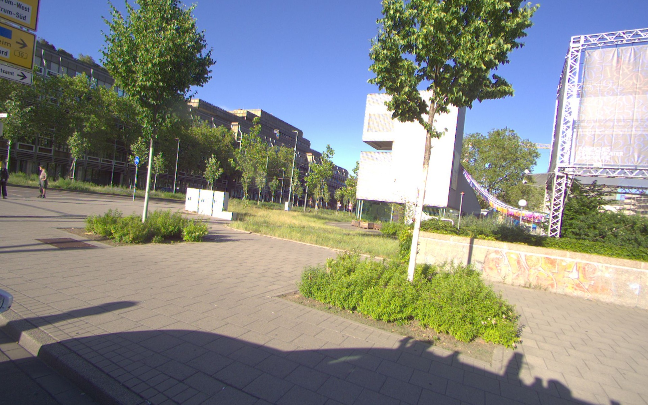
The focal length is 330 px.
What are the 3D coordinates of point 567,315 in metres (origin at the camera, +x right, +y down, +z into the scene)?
(4.07, 1.68, 5.61)

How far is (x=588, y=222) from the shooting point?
12.8m

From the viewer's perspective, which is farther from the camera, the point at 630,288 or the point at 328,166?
the point at 328,166

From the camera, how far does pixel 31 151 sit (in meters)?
53.3

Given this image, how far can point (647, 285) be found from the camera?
6.67 m

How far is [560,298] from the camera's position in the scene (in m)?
7.02

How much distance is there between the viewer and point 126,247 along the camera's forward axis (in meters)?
7.09

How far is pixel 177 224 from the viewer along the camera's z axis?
348 inches

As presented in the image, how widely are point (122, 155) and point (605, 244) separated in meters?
77.0

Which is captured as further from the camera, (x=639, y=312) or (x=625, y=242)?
(x=625, y=242)

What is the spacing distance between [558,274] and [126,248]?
9.39 m

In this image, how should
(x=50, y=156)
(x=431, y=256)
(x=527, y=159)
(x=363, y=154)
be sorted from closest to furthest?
(x=431, y=256) < (x=363, y=154) < (x=50, y=156) < (x=527, y=159)

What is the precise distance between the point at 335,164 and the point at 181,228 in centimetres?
3042

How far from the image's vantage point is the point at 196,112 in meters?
9.28

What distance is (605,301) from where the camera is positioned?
23.0 ft

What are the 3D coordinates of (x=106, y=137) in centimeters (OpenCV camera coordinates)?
(-3550, -1152, 5397)

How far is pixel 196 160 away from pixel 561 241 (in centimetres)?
6910

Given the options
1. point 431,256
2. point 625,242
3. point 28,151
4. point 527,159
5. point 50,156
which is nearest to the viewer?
point 431,256

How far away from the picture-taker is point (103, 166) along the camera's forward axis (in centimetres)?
6351

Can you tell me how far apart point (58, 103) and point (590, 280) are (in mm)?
62831

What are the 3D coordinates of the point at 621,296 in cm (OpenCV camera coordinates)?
(611, 169, 687)

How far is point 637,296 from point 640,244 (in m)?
7.43

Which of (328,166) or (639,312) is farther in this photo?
(328,166)
